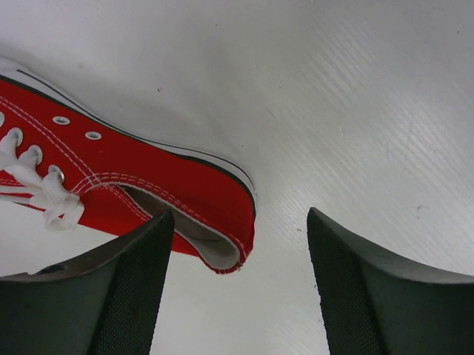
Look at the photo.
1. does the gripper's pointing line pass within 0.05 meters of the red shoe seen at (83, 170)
Nope
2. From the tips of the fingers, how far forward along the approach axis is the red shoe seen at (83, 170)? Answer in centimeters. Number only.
0.8
